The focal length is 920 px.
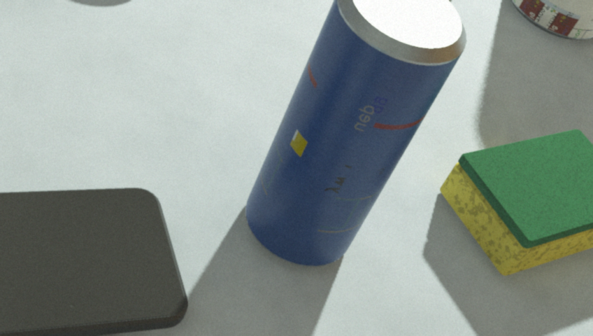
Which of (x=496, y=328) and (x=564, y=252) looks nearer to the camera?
(x=496, y=328)

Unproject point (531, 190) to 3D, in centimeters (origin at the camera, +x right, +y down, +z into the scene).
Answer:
(11.9, 1.1, 46.8)

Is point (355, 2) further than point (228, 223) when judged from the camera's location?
No

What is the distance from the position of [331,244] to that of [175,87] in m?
0.13

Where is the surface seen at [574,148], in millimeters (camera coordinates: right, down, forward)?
(152, -10, 503)

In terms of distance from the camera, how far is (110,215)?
399mm

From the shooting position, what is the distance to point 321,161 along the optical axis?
0.37m

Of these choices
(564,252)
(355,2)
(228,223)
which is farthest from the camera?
(564,252)

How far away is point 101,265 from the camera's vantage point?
1.246 feet

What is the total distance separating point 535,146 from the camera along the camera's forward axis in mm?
493

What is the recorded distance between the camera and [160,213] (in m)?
0.41

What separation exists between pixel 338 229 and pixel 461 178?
98 millimetres

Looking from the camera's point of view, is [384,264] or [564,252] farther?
[564,252]

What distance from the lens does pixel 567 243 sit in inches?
18.44

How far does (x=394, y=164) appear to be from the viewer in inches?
15.13

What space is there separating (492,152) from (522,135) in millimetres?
77

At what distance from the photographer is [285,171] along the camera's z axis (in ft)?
1.28

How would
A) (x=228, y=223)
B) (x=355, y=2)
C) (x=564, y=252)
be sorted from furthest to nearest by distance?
(x=564, y=252), (x=228, y=223), (x=355, y=2)

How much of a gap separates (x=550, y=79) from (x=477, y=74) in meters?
0.06

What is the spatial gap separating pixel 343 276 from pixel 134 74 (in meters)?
0.15

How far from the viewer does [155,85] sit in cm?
47.5

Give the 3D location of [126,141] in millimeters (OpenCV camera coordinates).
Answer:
(-81, -13, 442)

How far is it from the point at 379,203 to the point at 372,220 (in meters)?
0.01
